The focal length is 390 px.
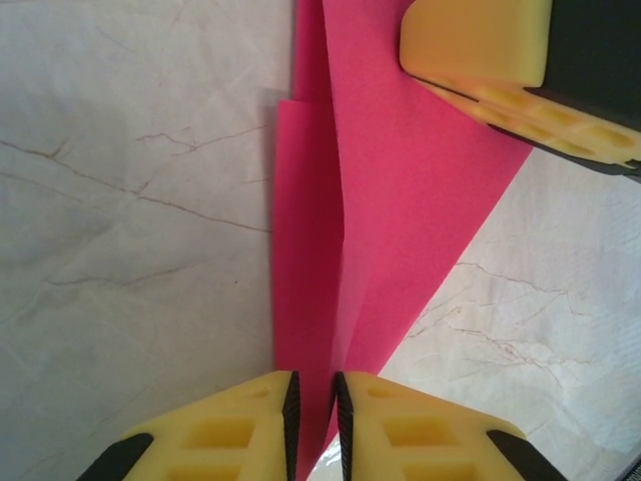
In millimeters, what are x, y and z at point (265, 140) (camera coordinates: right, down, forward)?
(-11, -22, 87)

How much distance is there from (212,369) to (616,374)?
27.2 cm

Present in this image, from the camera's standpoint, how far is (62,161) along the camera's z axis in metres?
0.07

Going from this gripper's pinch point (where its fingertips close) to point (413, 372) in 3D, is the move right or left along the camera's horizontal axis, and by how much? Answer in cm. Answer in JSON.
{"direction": "right", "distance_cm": 3.2}

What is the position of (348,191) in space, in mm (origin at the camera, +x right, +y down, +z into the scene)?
(8, -12, 98)

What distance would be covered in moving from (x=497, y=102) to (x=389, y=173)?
0.099ft

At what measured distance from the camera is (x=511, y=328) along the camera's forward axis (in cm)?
16.2

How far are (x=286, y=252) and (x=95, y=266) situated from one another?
0.130 ft

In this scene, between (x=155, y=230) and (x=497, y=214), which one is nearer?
(x=155, y=230)

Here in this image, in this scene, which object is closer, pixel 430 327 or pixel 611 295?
pixel 430 327

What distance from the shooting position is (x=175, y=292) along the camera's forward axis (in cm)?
8.2

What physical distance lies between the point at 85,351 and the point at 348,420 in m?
0.05

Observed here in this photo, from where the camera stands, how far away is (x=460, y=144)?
0.12 metres

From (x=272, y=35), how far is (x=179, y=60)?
0.071 ft

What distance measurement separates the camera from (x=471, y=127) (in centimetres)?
11.9

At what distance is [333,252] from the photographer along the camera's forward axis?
0.320 ft

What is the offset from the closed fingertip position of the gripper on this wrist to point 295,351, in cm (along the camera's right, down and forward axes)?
(-0.6, -0.8, 0.6)

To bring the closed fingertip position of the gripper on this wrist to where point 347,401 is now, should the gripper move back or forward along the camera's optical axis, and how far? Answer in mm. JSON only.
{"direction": "back", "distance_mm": 18}

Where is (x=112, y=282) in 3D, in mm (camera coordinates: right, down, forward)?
(-39, 8, 75)

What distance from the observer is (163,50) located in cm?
7.3

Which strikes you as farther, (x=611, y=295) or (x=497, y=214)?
(x=611, y=295)

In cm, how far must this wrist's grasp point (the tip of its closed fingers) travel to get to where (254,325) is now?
2.2

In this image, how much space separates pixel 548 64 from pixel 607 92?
11 mm

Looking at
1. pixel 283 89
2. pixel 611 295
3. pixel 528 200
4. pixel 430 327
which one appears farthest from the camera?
pixel 611 295

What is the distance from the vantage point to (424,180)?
11.3 centimetres

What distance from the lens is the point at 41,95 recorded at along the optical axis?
0.06 metres

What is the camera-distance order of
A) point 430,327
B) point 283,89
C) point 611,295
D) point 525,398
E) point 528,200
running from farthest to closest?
1. point 611,295
2. point 525,398
3. point 528,200
4. point 430,327
5. point 283,89
